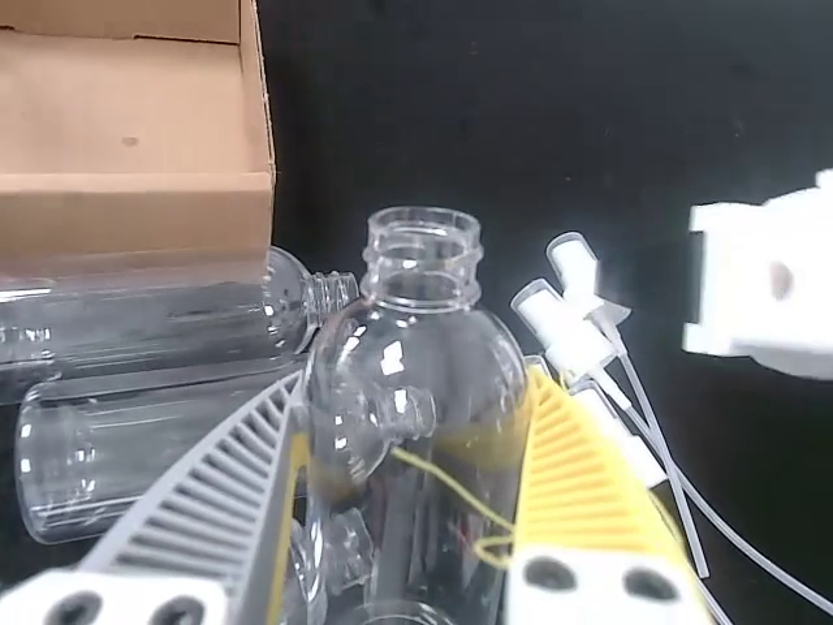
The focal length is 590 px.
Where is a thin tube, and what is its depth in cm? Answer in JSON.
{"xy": [683, 504], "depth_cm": 21.8}
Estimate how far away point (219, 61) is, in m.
0.277
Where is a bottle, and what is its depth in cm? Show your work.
Location: (125, 322)
Edge pixels: (169, 269), (181, 365)
Size in pixels = sqrt((181 - 169)^2 + (365 - 269)^2) = 97 px
Physical size ≈ 3.1 cm
Depth = focal length * physical size / size in pixels = 590 * 3.1 / 97 = 18.9 cm
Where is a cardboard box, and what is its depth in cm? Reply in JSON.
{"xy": [137, 149], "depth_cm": 25.8}
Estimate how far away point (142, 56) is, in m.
0.271
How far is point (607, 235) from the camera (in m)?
0.292
